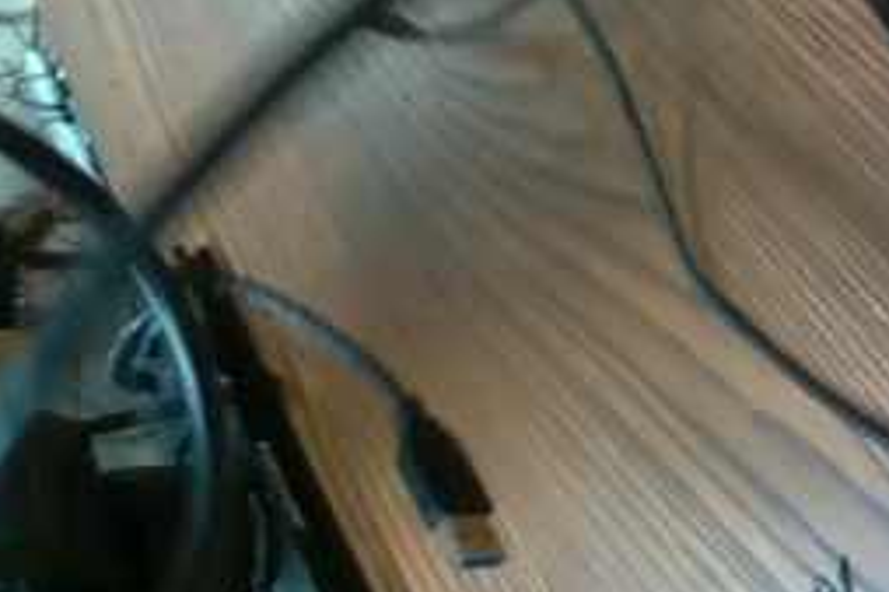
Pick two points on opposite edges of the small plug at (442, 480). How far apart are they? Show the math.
Real size ≈ 7.2 cm
Opposite edges: (404, 402), (485, 565)
Size in pixels = √((485 − 404)² + (565 − 402)²) = 182 px
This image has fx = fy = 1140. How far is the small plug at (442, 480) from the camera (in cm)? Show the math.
Depth = focal length × real size / size in pixels = 1140 × 7.2 / 182 = 45.1 cm
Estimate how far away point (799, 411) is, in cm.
30.9
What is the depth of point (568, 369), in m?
0.38
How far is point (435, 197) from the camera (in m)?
0.44
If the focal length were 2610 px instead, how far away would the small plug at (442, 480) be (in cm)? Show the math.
Depth = focal length × real size / size in pixels = 2610 × 7.2 / 182 = 103.3 cm
